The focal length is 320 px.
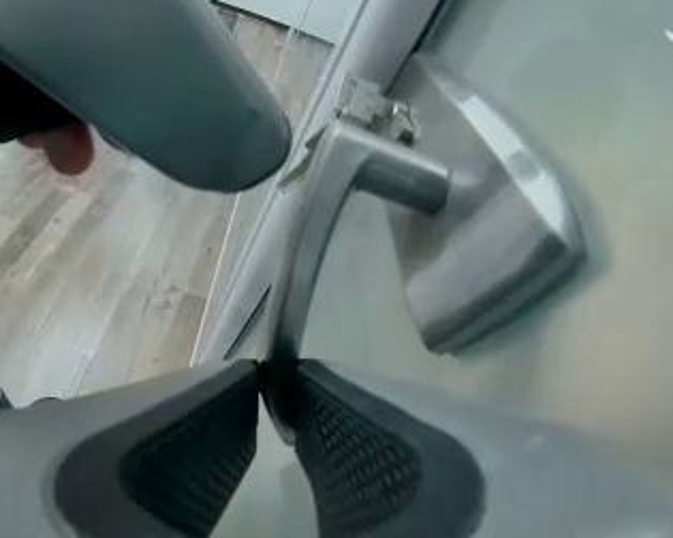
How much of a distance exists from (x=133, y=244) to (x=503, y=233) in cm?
130.9

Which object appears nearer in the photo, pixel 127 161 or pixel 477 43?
pixel 477 43

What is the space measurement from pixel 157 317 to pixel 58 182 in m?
0.754

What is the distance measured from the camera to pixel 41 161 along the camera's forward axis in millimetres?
1020

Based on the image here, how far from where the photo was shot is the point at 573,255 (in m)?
0.084

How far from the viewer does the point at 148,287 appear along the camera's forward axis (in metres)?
1.071

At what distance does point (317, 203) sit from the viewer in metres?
0.098

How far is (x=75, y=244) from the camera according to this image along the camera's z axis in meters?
0.981

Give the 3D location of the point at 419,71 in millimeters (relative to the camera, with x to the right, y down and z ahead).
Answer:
(47, -101, 149)

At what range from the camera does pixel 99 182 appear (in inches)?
44.78

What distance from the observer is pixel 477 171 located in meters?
0.121

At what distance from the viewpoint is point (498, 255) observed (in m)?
0.115

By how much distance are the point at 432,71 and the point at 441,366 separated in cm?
14.1

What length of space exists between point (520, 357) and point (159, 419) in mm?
103

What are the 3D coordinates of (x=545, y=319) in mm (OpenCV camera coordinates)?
(77, 21, 115)

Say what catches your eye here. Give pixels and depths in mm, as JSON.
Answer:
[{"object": "lock plate", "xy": [498, 225], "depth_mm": 115}]

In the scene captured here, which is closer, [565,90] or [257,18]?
[565,90]

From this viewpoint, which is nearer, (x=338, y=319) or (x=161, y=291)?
(x=338, y=319)
